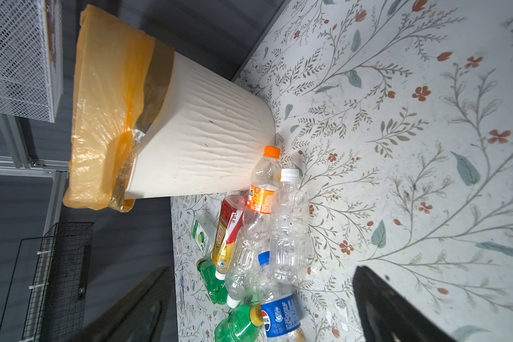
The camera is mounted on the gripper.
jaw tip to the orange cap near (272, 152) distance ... 26.6 centimetres
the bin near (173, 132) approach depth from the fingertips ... 18.7 centimetres
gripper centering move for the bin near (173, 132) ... left: 11.6 centimetres / up: 1.1 centimetres
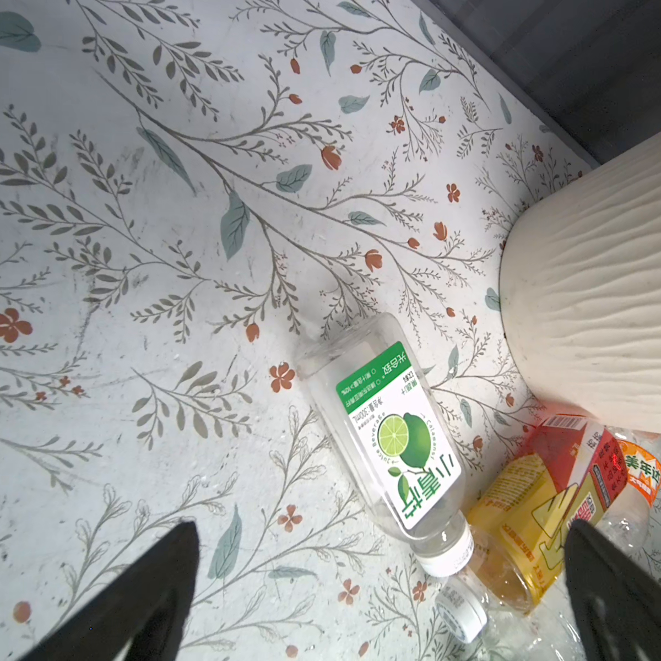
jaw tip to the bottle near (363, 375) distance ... 12.4 centimetres
